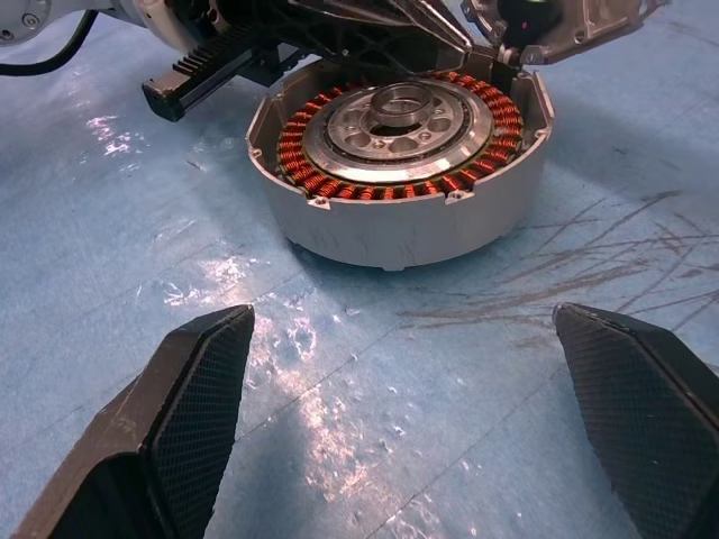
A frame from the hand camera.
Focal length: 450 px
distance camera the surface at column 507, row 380 0.113 m
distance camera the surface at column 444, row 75 0.158 m
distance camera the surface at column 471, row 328 0.124 m
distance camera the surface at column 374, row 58 0.150 m
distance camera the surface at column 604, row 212 0.143 m
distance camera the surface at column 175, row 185 0.183 m
